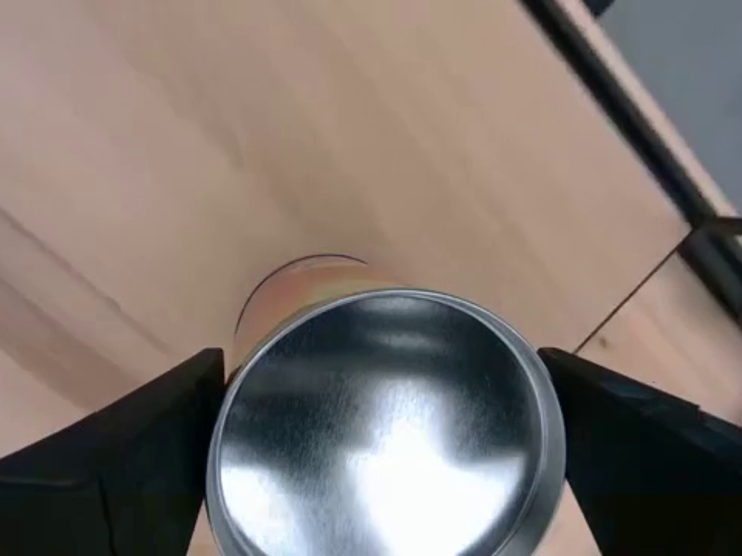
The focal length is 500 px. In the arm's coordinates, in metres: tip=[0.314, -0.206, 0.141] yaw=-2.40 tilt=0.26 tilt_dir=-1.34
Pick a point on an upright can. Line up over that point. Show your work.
Upright can: at (381, 425)
Going straight down, the gripper lands at: (388, 366)
Error right in the picture ≈ -0.005 m
Error up in the picture ≈ -0.004 m
Picture right, in the arm's axes = (cos(yaw), sin(yaw)) = (cos(-2.40), sin(-2.40)) = (-0.737, -0.675)
Picture up, in the arm's axes = (-sin(yaw), cos(yaw)) = (0.675, -0.737)
Move = error right × picture right + error up × picture up = -0.005 × (-0.737, -0.675) + (-0.004) × (0.675, -0.737) = (0.001, 0.006) m
Target = tip + move = (0.314, -0.206) + (0.001, 0.006) = (0.315, -0.200) m
Distance to move = √(0.001² + 0.006²) = 0.006 m
Lined up before moving (within 0.02 m)? 0.006 < 0.02, so yes
